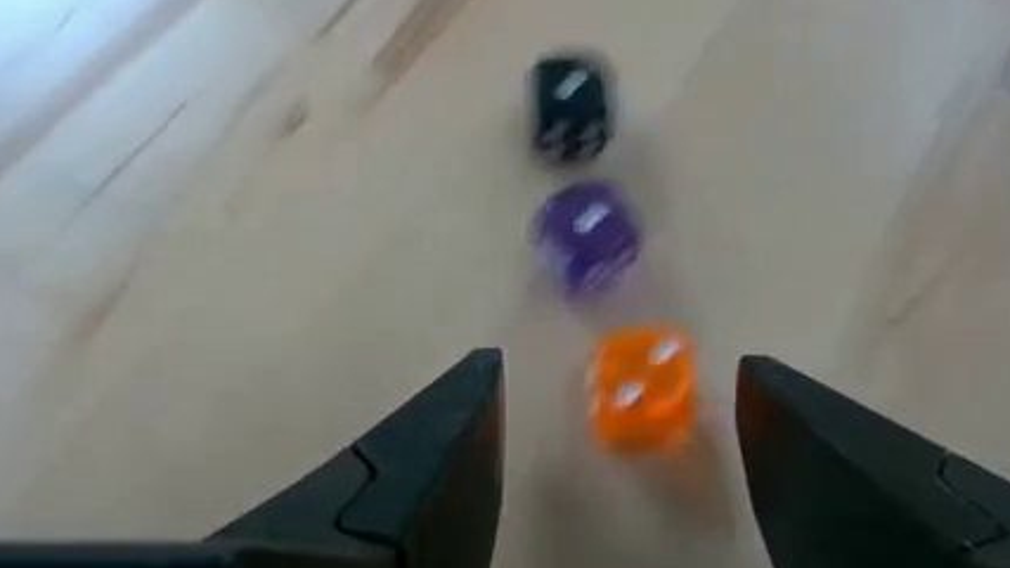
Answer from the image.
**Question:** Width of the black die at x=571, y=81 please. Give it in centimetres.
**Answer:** approximately 1.3 centimetres

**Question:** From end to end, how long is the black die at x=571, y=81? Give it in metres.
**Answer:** approximately 0.018 metres

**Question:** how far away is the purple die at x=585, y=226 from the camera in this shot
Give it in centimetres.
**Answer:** approximately 12.0 centimetres

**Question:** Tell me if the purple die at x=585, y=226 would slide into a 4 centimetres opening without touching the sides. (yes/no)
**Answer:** yes

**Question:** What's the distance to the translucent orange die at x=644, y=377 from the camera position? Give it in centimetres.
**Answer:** approximately 11.0 centimetres

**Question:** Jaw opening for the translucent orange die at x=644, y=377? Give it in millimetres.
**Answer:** approximately 15 millimetres

